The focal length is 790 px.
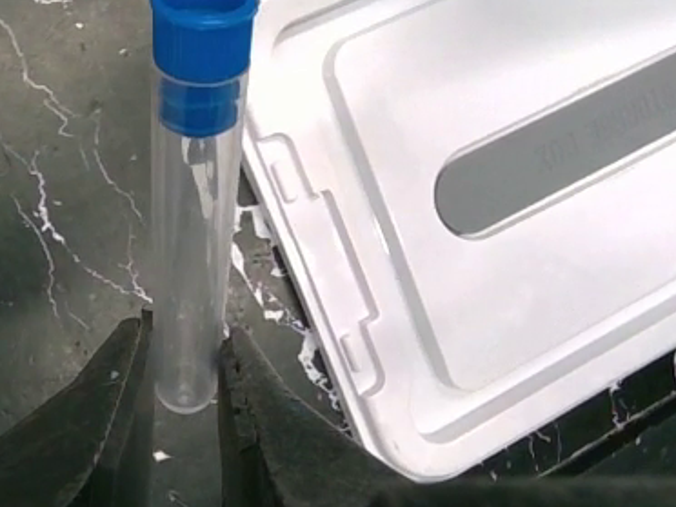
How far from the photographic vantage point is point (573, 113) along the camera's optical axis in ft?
1.125

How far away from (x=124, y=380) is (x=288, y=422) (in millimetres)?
27

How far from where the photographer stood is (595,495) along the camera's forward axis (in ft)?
0.118

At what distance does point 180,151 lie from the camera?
0.340ft

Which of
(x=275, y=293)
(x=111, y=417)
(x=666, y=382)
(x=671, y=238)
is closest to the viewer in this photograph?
(x=111, y=417)

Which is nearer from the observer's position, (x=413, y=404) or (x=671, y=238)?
(x=413, y=404)

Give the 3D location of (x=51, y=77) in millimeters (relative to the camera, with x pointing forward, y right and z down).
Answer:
(269, -102, -63)

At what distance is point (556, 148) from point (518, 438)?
0.129m

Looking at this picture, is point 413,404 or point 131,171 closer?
point 131,171

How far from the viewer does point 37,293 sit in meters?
0.274

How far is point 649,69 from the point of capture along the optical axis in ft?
1.170

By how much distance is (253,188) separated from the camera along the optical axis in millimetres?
304

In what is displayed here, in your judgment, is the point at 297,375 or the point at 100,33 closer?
the point at 100,33

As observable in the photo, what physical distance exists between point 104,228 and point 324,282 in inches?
3.43

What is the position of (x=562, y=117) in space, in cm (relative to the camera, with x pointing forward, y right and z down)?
(34.1, 9.0, -5.6)

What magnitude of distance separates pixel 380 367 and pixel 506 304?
60 millimetres

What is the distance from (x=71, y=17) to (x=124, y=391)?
8.14 inches

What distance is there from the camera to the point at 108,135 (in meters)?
0.279

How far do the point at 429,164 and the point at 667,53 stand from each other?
122 mm

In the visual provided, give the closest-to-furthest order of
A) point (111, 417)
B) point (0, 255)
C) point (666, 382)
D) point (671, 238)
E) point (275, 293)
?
point (111, 417) < point (0, 255) < point (275, 293) < point (671, 238) < point (666, 382)

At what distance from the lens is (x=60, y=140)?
0.272m

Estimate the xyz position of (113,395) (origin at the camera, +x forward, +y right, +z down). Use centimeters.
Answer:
(10.2, -3.0, 1.9)

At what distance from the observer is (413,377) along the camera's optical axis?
32.7 centimetres
